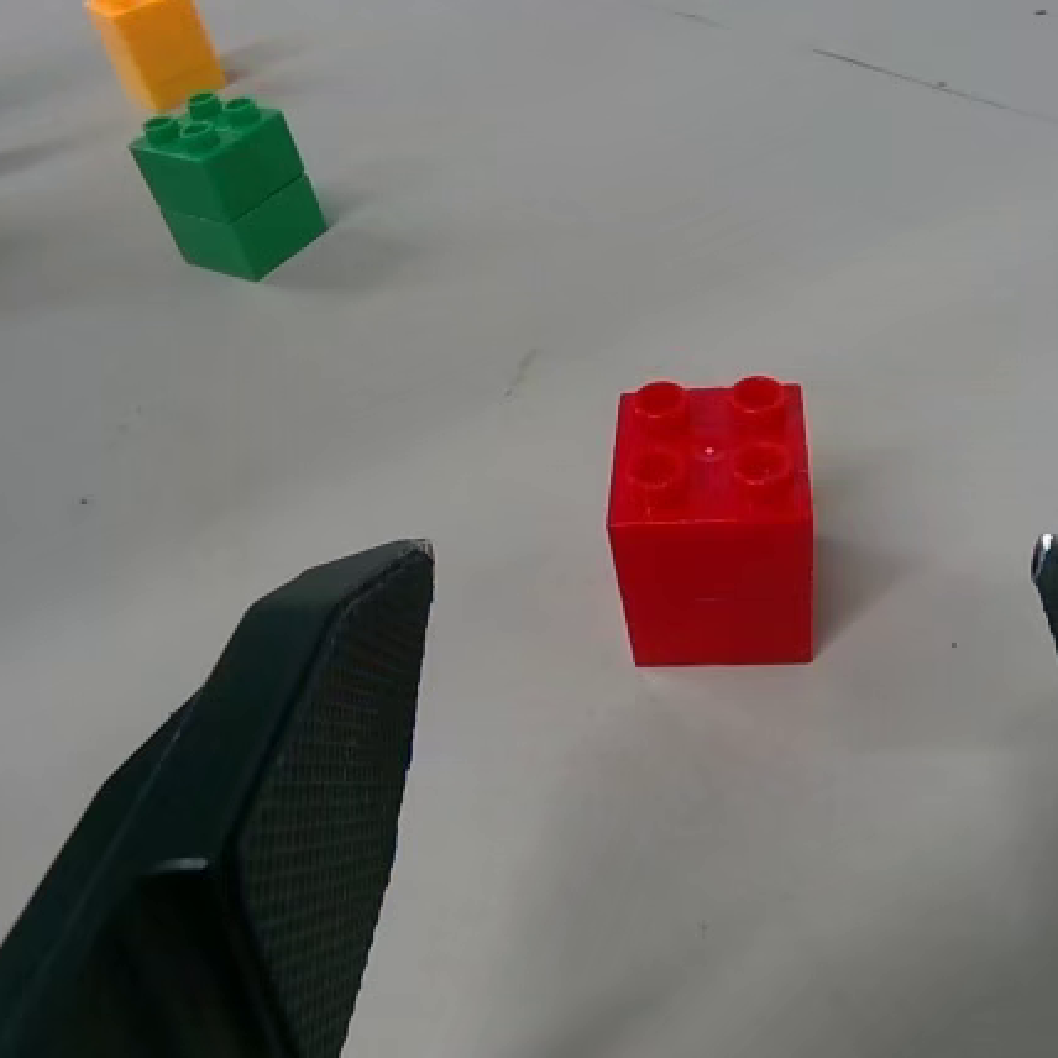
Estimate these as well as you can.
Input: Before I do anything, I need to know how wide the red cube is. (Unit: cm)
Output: about 2.9 centimetres
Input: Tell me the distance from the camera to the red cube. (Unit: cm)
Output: about 14.0 centimetres
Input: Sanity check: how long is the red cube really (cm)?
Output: about 4.4 centimetres
